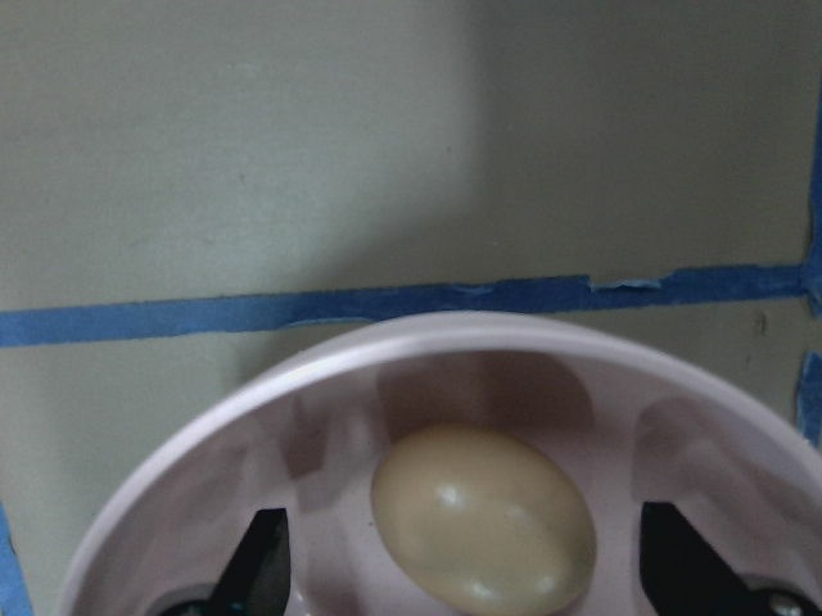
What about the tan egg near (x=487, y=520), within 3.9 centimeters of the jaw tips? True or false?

True

